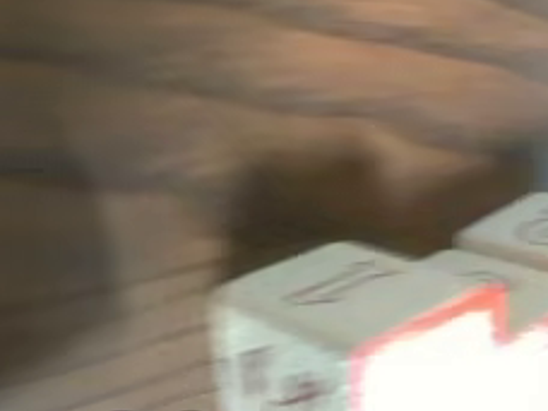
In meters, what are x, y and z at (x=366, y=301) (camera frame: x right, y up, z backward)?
(0.013, -0.014, -0.115)

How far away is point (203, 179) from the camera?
0.119 meters

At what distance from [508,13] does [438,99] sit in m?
0.026

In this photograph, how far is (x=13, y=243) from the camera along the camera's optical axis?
99 millimetres

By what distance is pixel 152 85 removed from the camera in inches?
4.32

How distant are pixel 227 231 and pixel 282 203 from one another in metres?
0.012

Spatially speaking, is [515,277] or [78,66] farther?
[515,277]

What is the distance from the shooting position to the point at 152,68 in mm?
109

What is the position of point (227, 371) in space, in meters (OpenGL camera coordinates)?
(-0.008, -0.026, -0.125)

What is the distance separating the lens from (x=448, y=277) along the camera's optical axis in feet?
0.397

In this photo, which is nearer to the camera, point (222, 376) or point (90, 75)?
point (90, 75)

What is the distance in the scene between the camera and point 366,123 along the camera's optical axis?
0.141m

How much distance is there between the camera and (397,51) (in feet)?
0.470

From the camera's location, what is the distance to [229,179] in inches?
4.81

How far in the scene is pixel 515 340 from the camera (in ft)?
0.411

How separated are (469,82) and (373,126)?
0.028 meters

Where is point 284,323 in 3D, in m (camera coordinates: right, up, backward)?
(0.001, -0.016, -0.111)

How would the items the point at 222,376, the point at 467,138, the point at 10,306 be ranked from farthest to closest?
the point at 467,138
the point at 222,376
the point at 10,306

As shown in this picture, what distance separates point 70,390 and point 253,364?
2.7 centimetres

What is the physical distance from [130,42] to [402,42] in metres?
0.057

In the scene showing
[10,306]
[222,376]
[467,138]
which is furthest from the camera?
[467,138]
